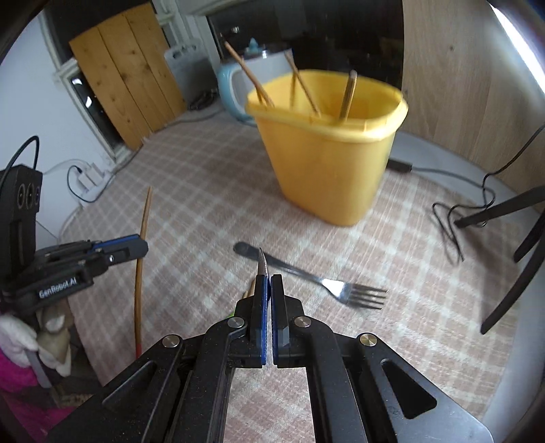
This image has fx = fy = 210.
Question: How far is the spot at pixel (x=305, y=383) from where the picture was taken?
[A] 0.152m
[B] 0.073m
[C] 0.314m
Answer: A

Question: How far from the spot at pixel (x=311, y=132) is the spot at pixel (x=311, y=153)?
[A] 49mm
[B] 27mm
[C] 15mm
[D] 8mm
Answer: B

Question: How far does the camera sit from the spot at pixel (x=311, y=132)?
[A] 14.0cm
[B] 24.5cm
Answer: A

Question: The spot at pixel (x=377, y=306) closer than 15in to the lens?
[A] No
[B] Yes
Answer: B

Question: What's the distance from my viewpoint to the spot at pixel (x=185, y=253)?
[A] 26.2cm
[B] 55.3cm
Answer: A

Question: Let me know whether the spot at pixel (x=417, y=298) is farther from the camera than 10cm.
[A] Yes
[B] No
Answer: A

